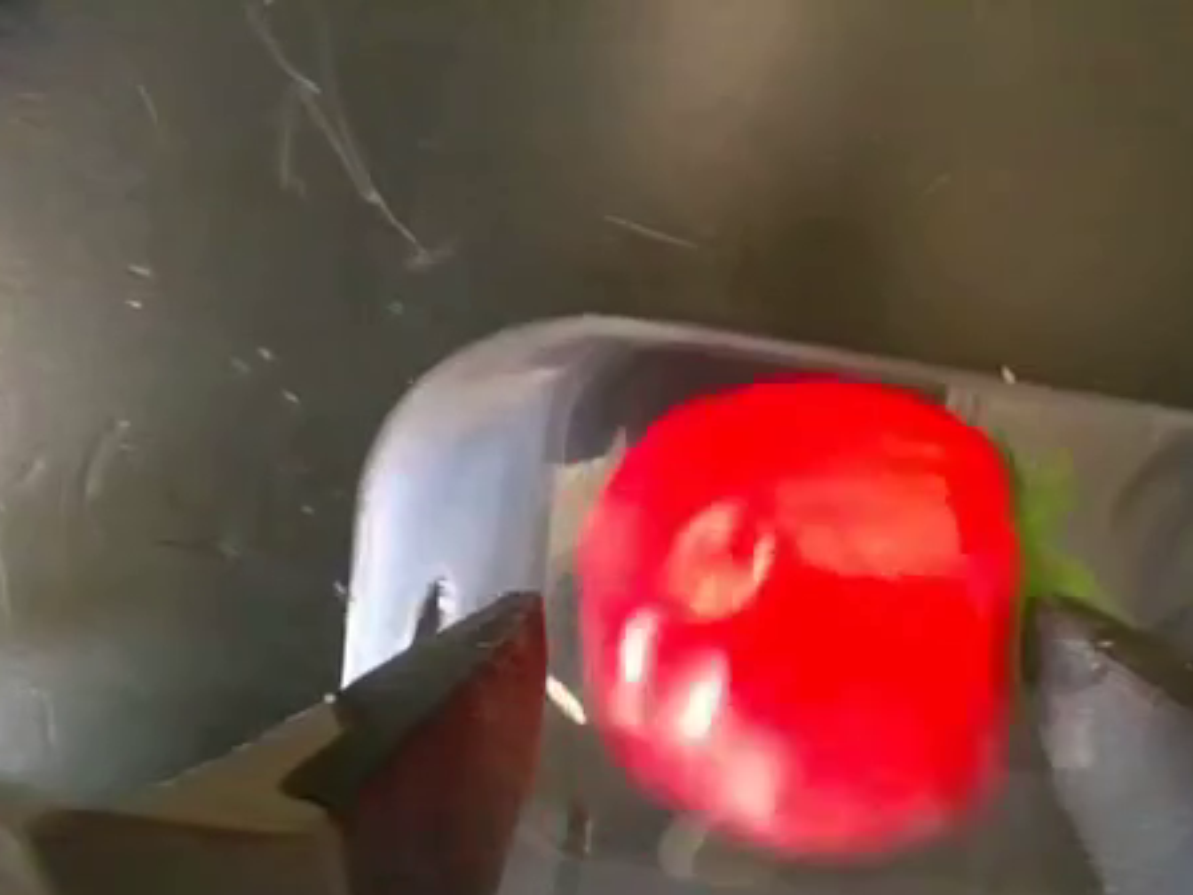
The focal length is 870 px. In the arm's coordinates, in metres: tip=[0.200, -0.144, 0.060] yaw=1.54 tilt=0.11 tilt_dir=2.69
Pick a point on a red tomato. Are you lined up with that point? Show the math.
Red tomato: pixel (797, 560)
Where the gripper would land: (796, 636)
Error right in the picture ~ -0.001 m
Error up in the picture ~ 0.013 m
Picture right, in the arm's axes = (cos(yaw), sin(yaw)) = (cos(1.54), sin(1.54)) = (0.031, 1.000)
Picture up, in the arm's axes = (-sin(yaw), cos(yaw)) = (-1.000, 0.031)
Move = error right * picture right + error up * picture up = -0.001 * (0.031, 1.000) + 0.013 * (-1.000, 0.031) = (-0.013, -0.001) m
New position = tip + move = (0.200, -0.144) + (-0.013, -0.001) = (0.187, -0.145) m
Distance to move = sqrt((-0.013)**2 + (-0.001)**2) = 0.013 m
Lined up (within 0.02 m)? 0.013 < 0.02, so yes
